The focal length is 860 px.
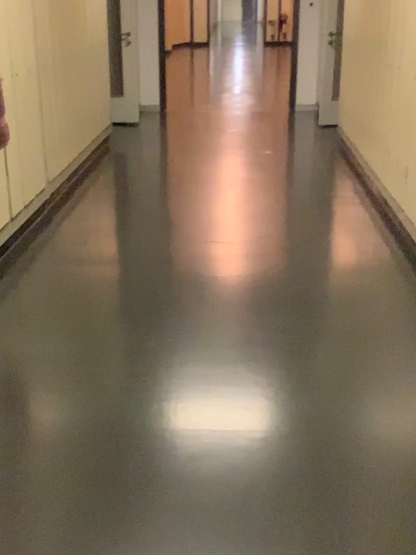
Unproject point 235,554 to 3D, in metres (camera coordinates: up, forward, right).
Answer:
(-0.74, 2.25, 0.07)

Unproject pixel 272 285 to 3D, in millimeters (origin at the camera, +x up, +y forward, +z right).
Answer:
(-43, 4397, 325)

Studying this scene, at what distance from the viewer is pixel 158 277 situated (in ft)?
14.9

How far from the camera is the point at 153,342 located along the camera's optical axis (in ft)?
12.1

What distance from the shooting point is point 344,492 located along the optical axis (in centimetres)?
254

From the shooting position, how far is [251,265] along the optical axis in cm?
472

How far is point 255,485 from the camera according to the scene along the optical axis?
102 inches

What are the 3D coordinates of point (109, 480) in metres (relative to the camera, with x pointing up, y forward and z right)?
(-0.63, 2.61, -0.30)

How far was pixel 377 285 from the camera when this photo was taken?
4.40m

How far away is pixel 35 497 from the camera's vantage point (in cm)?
251

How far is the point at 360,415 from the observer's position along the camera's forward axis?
3.01m

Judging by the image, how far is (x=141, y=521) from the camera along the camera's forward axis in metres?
2.39
